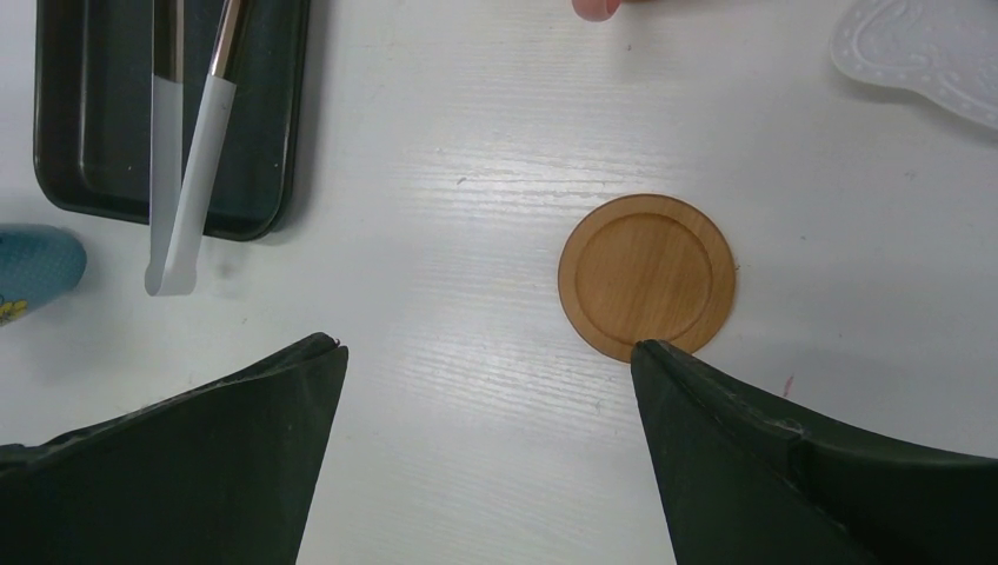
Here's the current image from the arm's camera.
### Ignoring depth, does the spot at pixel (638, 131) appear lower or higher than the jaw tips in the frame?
higher

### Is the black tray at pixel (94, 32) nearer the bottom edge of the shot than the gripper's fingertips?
no

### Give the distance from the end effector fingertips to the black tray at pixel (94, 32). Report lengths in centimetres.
around 44.4 cm

